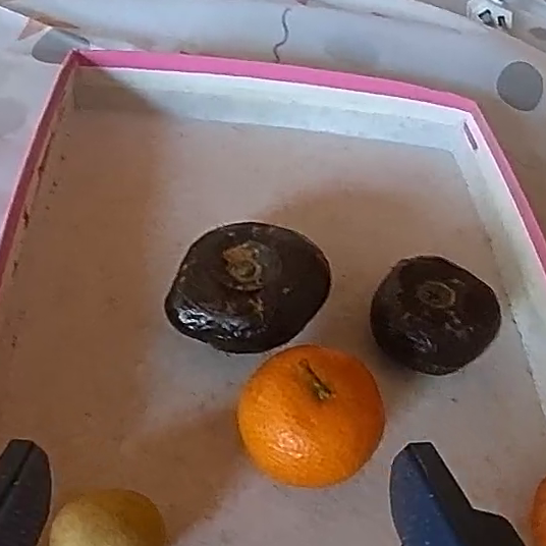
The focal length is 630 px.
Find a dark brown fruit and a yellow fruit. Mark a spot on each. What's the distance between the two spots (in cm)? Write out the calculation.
Dark brown fruit: pixel (249, 288), depth ≈ 18.0 cm
Yellow fruit: pixel (107, 537), depth ≈ 13.4 cm
Gap in the image plane ≈ 6.6 cm
Depth gap = 18.0 - 13.4 = 4.6 cm
Straight-line distance = √(gap in the image plane² + depth gap²) = √(6.6² + 4.6²) = 8.0 cm
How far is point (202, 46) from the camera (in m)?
0.317
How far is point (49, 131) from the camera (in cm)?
22.1
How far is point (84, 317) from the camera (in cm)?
19.8
